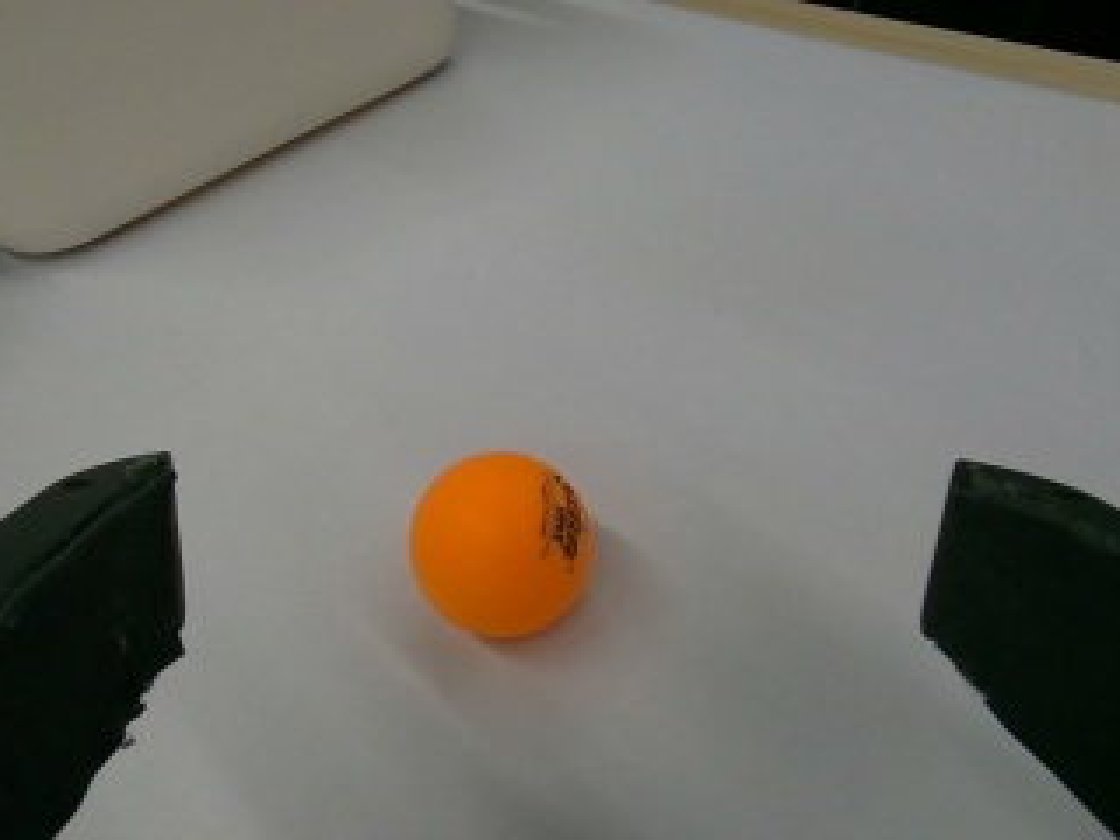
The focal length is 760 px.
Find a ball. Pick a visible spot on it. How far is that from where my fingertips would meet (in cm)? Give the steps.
Where the fingertips would meet: at (534, 464), depth ≈ 11.2 cm
Ball: at (505, 544), depth ≈ 15.1 cm
Ahead = object depth − fingertip depth = 15.1 − 11.2 = 3.9 cm
Right of the fingertips ≈ -0.3 cm
Down from the fingertips ≈ 1.8 cm
Total distance = √(ahead² + right² + down²) = √(3.9² + (-0.3)² + 1.8²) = 4.3 cm
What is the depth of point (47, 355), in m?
0.26
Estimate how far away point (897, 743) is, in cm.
15.0
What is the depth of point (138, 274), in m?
0.29
